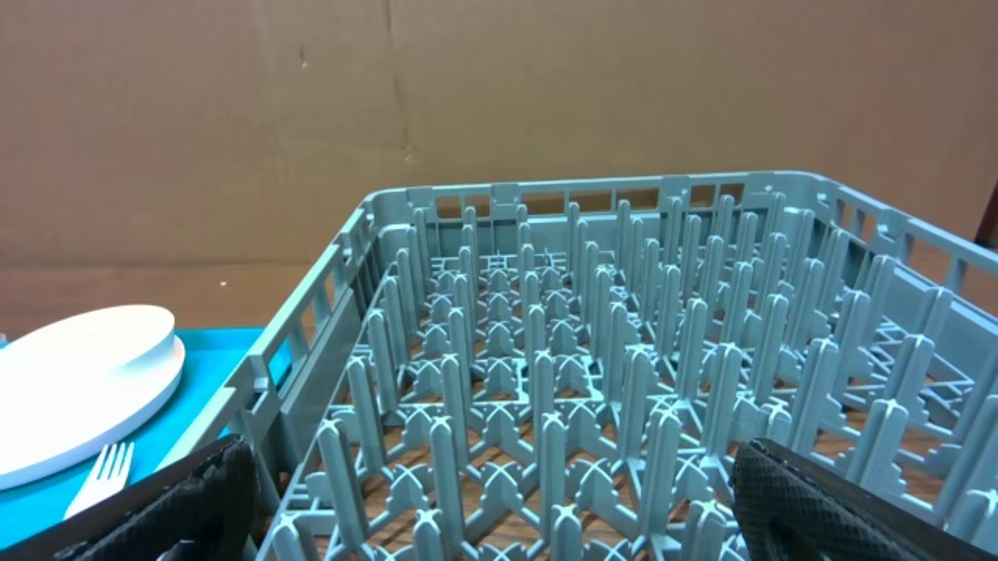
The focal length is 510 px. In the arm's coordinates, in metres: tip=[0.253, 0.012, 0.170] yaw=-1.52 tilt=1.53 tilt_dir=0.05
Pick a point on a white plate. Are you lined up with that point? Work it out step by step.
White plate: pixel (88, 371)
Spot straight below the gripper: below the picture
Error right in the picture ≈ -0.299 m
Error up in the picture ≈ 0.220 m
Picture right, in the arm's axes = (cos(yaw), sin(yaw)) = (cos(-1.52), sin(-1.52)) = (0.051, -0.999)
Picture up, in the arm's axes = (-sin(yaw), cos(yaw)) = (0.999, 0.051)
Move = error right · picture right + error up · picture up = -0.299 · (0.051, -0.999) + 0.220 · (0.999, 0.051) = (0.205, 0.310) m
New position = tip + move = (0.253, 0.012) + (0.205, 0.310) = (0.458, 0.322) m
Distance to move = √(0.205² + 0.310²) = 0.372 m
Lined up (within 0.02 m)? 0.372 ≥ 0.02, so no
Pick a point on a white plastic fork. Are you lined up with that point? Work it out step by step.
White plastic fork: pixel (105, 482)
Spot straight below the gripper: below the picture
Error right in the picture ≈ -0.256 m
Error up in the picture ≈ 0.156 m
Picture right, in the arm's axes = (cos(yaw), sin(yaw)) = (cos(-1.52), sin(-1.52)) = (0.051, -0.999)
Picture up, in the arm's axes = (-sin(yaw), cos(yaw)) = (0.999, 0.051)
Move = error right · picture right + error up · picture up = -0.256 · (0.051, -0.999) + 0.156 · (0.999, 0.051) = (0.143, 0.264) m
New position = tip + move = (0.253, 0.012) + (0.143, 0.264) = (0.396, 0.276) m
Distance to move = √(0.143² + 0.264²) = 0.300 m
Lined up (within 0.02 m)? 0.300 ≥ 0.02, so no
